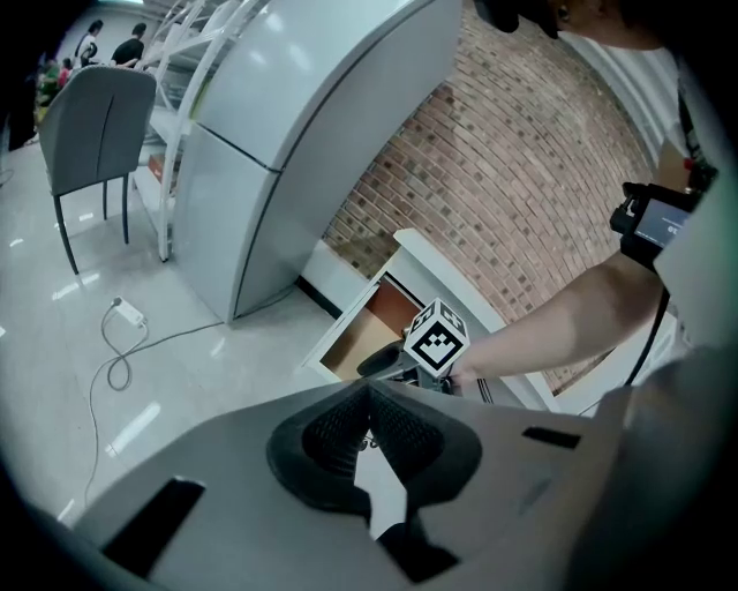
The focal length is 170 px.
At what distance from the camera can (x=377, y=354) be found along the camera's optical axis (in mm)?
324

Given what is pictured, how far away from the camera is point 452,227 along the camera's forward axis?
792mm

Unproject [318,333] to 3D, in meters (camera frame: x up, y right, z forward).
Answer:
(-0.229, -0.277, 0.982)

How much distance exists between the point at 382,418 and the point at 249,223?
20.79 inches

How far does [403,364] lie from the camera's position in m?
0.250

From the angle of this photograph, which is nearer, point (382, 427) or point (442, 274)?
point (382, 427)

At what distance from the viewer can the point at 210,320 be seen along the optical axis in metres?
0.640

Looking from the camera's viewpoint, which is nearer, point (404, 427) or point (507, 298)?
point (404, 427)

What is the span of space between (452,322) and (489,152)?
0.933 m

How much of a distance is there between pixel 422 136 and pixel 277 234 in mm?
815

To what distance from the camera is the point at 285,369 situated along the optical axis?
2.370 ft

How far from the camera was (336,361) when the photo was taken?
38.4cm

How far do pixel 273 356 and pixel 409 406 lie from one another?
2.755ft

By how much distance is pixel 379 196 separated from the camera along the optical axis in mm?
834

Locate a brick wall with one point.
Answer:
(519,173)

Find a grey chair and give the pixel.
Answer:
(98,117)

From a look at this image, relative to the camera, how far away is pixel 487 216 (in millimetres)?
718

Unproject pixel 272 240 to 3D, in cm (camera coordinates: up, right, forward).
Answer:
(19.2, -33.9, 57.2)

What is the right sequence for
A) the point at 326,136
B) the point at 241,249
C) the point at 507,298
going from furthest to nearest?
the point at 507,298, the point at 241,249, the point at 326,136

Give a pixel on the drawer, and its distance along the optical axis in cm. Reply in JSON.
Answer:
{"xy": [356, 334], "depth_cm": 45.3}
